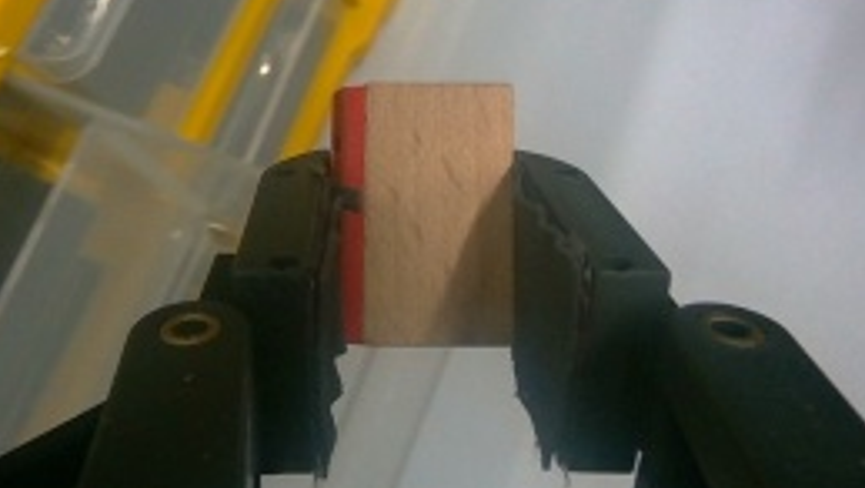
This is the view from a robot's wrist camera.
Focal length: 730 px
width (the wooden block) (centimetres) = 1.8
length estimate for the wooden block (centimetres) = 3.0
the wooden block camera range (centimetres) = 8.6
